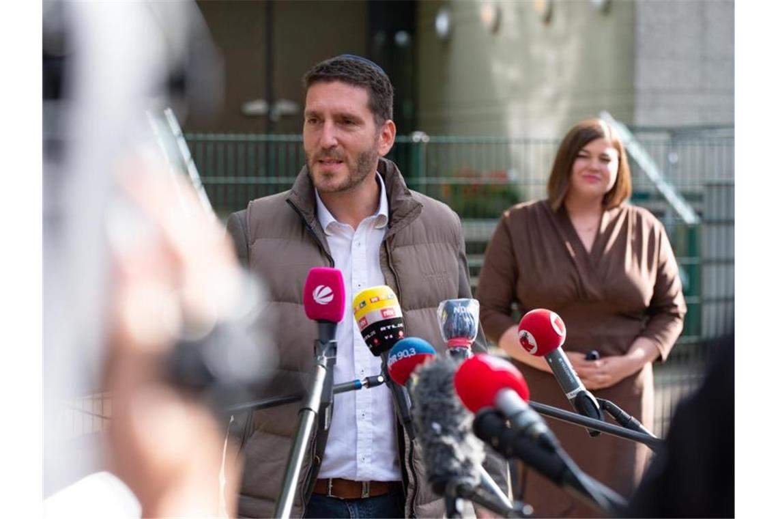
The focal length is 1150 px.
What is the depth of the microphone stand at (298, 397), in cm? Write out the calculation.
Edge pixels: (230, 412), (386, 379)
True size across the line of sight ≈ 30.2 cm
Size in pixels = √((386 - 230)² + (412 - 379)²) = 159 px
Distance = focal length × true size / size in pixels = 1150 × 30.2 / 159 = 218.4 cm
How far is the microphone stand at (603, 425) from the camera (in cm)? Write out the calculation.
Edge pixels: (529, 403), (661, 445)
True size across the line of sight ≈ 26.4 cm
Size in pixels = √((661 - 529)² + (445 - 403)²) = 139 px
Distance = focal length × true size / size in pixels = 1150 × 26.4 / 139 = 218.4 cm
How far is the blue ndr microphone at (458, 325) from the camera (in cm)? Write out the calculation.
Edge pixels: (458, 298), (458, 359)
True size across the line of sight ≈ 11.9 cm
Size in pixels = 359 - 298 = 61 px
Distance = focal length × true size / size in pixels = 1150 × 11.9 / 61 = 224.3 cm
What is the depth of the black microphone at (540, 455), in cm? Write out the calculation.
Edge pixels: (474, 419), (626, 505)
True size across the line of sight ≈ 21.7 cm
Size in pixels = √((626 - 474)² + (505 - 419)²) = 175 px
Distance = focal length × true size / size in pixels = 1150 × 21.7 / 175 = 142.6 cm
